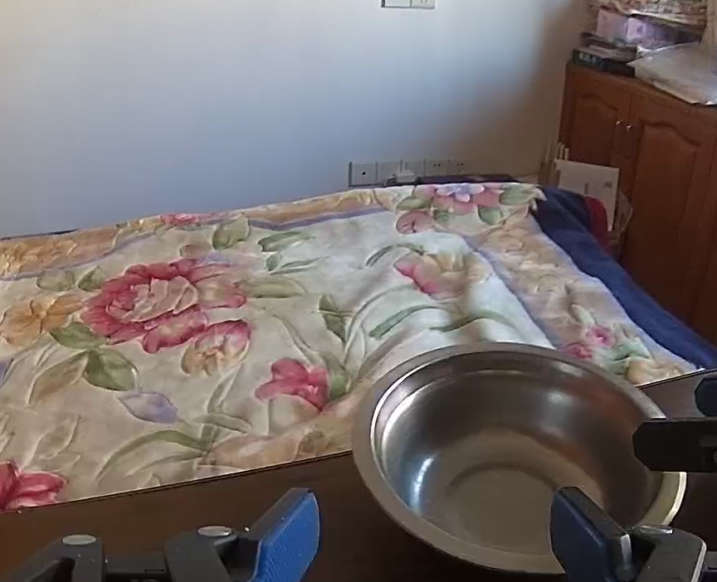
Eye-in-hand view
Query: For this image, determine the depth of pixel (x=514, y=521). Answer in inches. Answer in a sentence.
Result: The estimated depth of pixel (x=514, y=521) from the camera is 8.7 inches.
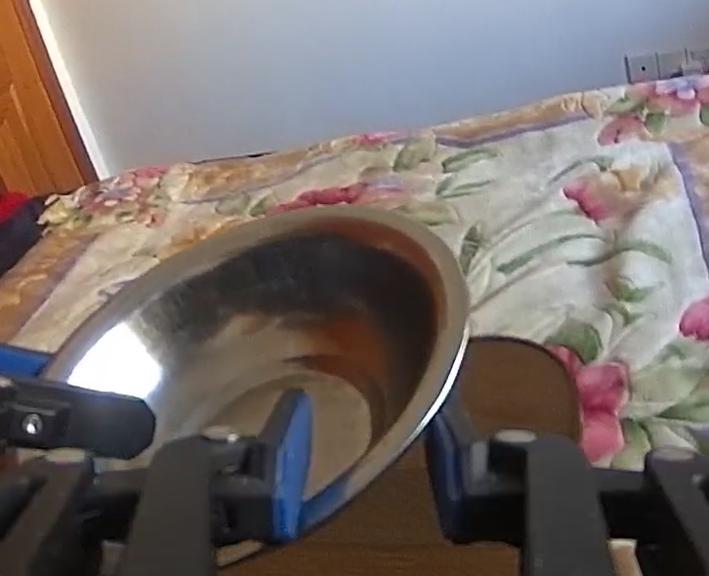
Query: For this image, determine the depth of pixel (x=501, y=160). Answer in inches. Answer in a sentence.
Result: The estimated depth of pixel (x=501, y=160) from the camera is 43.4 inches.
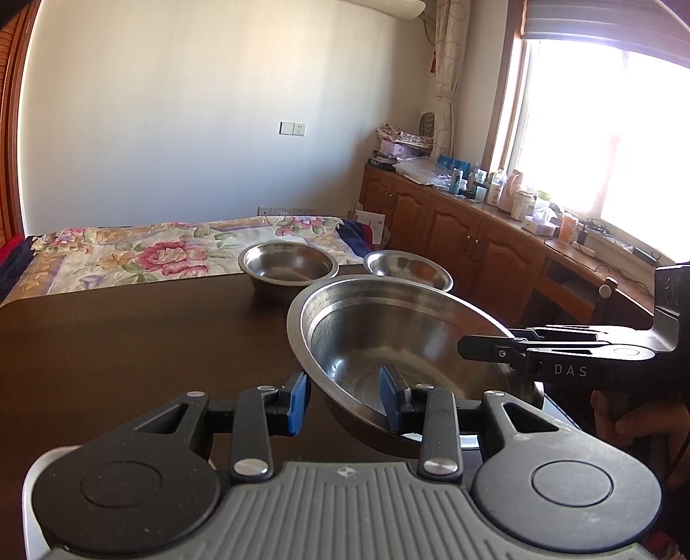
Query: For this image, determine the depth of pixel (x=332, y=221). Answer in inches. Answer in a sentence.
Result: The estimated depth of pixel (x=332, y=221) from the camera is 57.6 inches.
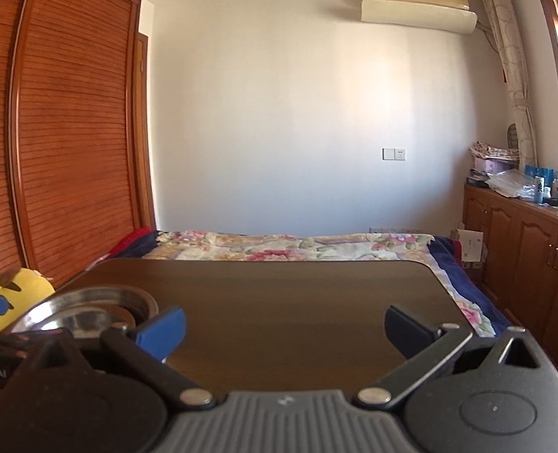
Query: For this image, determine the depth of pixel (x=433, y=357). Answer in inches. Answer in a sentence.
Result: The estimated depth of pixel (x=433, y=357) from the camera is 2.6 inches.
